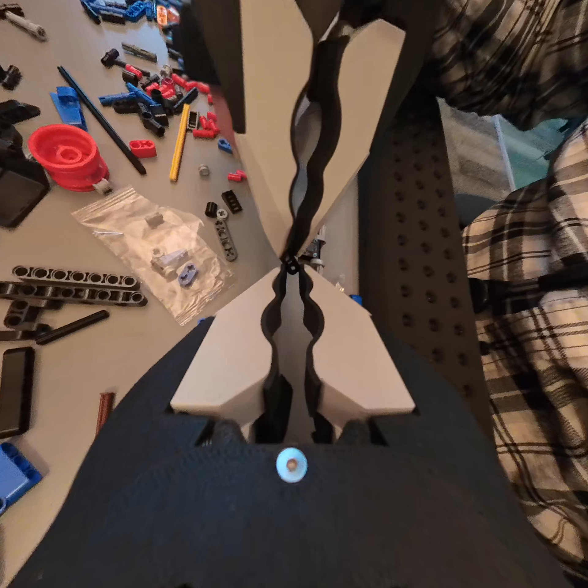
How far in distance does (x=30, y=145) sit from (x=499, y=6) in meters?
0.341

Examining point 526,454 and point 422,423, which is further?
point 526,454

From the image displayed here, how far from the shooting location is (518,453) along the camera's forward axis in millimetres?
178

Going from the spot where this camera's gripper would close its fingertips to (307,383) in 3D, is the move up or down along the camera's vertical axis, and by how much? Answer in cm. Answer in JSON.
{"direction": "down", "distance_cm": 4.5}

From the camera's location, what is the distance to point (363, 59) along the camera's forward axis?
0.094m

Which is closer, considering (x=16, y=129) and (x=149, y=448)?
(x=149, y=448)

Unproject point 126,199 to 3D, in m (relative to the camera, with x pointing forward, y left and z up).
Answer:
(0.155, 0.105, 0.059)

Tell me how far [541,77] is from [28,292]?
430mm

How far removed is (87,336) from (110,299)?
23mm

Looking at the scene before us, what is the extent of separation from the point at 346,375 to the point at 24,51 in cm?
29.3

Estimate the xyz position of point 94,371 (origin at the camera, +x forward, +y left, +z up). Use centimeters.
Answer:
(12.9, 10.4, -4.1)

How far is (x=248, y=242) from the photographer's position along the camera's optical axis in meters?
0.178

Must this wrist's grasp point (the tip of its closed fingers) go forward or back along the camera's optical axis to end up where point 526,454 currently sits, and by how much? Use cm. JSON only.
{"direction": "forward", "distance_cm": 2.2}

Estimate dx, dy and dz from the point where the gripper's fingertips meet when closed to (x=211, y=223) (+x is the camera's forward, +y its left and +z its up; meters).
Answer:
(0.022, 0.059, 0.034)

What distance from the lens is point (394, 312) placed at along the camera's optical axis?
0.174 meters

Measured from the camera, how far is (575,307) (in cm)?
14.8

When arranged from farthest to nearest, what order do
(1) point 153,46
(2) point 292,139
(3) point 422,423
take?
1. (1) point 153,46
2. (2) point 292,139
3. (3) point 422,423

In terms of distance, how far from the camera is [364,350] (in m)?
0.080

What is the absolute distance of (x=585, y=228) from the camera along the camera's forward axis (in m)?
0.168

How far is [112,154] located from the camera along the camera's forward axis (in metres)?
0.167

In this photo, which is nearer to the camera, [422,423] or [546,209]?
[422,423]

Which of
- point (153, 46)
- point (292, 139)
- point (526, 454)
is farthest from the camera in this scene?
point (153, 46)

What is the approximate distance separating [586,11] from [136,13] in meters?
0.359

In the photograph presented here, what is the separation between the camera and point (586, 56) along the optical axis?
20.4 cm

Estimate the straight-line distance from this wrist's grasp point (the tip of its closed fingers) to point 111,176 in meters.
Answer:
0.136

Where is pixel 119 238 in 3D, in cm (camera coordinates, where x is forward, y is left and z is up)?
(14.8, 10.4, 3.3)
